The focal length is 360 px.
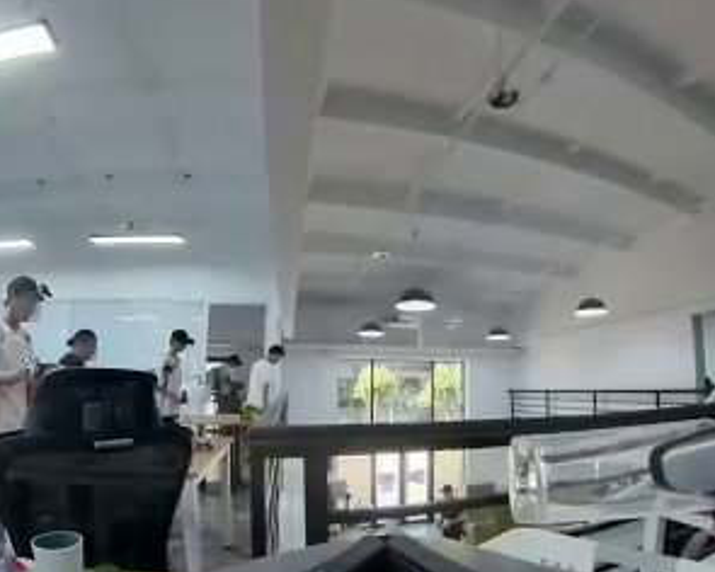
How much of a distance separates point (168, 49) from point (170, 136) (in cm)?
114.7

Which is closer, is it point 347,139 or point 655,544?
point 655,544

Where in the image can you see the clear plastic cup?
(580, 473)

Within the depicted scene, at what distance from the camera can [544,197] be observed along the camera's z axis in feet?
15.535

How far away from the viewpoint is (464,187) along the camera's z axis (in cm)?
469.6

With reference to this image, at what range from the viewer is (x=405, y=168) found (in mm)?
4367

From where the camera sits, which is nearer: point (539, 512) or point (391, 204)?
point (539, 512)

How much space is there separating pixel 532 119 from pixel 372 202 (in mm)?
2104

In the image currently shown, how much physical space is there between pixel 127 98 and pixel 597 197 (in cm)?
556.5

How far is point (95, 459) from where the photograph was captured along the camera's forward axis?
0.661 meters

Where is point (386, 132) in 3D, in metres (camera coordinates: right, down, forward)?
(0.283, -1.584, 3.724)

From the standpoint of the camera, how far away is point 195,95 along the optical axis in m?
3.112

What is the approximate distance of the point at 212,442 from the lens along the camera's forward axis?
1997 mm

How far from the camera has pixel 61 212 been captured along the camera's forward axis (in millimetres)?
4547

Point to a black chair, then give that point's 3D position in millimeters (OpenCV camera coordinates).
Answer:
(98, 464), at (-591, 372, 665)

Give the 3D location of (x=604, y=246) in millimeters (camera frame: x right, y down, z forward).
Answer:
(4007, -792, 5352)

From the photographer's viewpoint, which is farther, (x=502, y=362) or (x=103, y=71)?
(x=502, y=362)

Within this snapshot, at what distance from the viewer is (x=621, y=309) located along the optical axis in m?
5.468

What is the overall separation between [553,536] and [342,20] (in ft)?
10.410
